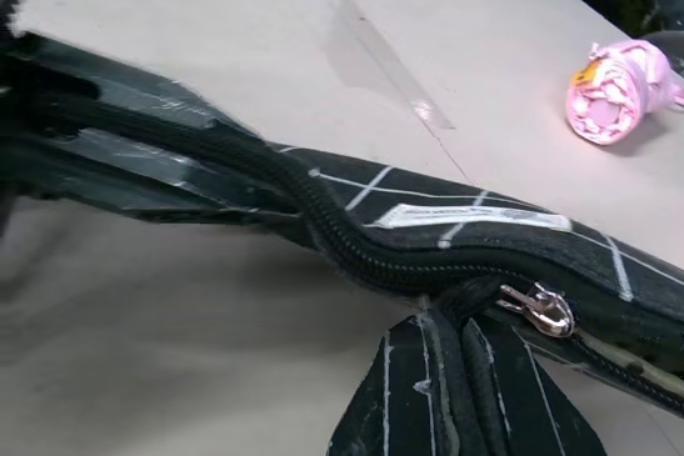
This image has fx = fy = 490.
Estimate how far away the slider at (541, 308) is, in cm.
9.3
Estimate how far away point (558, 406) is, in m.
0.067
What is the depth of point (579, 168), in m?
0.327
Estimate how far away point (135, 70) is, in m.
0.104
